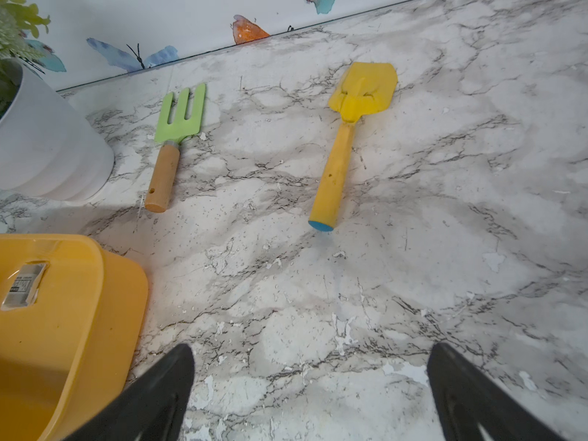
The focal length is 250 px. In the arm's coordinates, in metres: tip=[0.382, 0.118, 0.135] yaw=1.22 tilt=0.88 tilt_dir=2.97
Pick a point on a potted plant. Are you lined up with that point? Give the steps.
Potted plant: pixel (24, 144)
Going straight down, the gripper lands at: (336, 345)
Offset right in the image ≈ -0.298 m
Offset up in the image ≈ 0.170 m
Image right, in the arm's axes = (cos(yaw), sin(yaw)) = (cos(1.22), sin(1.22)) = (0.344, 0.939)
Image up, in the arm's axes = (-sin(yaw), cos(yaw)) = (-0.939, 0.344)
Move = offset right × image right + offset up × image up = -0.298 × (0.344, 0.939) + 0.170 × (-0.939, 0.344) = (-0.262, -0.221) m
Goal = tip + move = (0.382, 0.118) + (-0.262, -0.221) = (0.120, -0.103) m
Distance to move = √((-0.262)² + (-0.221)²) = 0.343 m
Lined up (within 0.02 m)? 0.343 ≥ 0.02, so no
